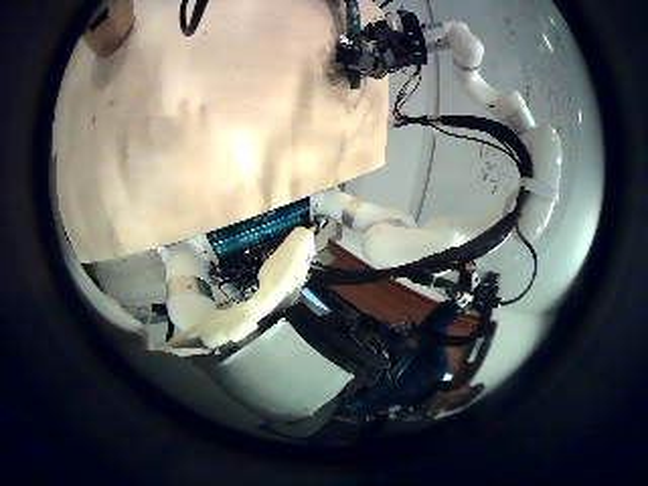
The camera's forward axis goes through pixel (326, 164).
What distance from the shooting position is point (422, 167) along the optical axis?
1.011 metres

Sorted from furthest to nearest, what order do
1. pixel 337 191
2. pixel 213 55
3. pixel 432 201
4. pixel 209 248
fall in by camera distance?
pixel 432 201 → pixel 337 191 → pixel 209 248 → pixel 213 55

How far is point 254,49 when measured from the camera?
24.4 cm

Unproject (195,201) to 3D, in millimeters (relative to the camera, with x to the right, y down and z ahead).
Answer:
(-253, 72, 233)

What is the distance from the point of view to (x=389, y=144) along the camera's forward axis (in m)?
1.165

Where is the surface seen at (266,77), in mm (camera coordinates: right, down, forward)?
(-125, -180, 281)

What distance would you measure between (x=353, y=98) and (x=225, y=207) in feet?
1.561

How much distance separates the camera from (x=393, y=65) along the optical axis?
366mm

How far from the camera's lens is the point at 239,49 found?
22.6 cm

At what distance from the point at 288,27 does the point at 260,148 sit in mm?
293

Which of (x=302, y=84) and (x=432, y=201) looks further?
(x=432, y=201)

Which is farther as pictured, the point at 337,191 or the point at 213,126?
the point at 337,191

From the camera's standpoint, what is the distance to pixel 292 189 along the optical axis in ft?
1.291

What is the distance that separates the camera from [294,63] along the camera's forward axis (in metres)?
0.314

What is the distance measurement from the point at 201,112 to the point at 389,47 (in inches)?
17.94

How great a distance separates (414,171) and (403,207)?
0.330 m

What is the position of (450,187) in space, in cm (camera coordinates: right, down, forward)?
(85.4, 15.9, 86.4)

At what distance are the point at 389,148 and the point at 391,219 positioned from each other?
92.3 centimetres

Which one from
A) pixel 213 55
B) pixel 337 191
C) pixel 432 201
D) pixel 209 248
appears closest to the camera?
pixel 213 55

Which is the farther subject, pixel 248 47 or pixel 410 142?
pixel 410 142

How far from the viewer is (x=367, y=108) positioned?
0.548m

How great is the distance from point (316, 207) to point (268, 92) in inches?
14.81

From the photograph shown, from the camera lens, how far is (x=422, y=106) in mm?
922
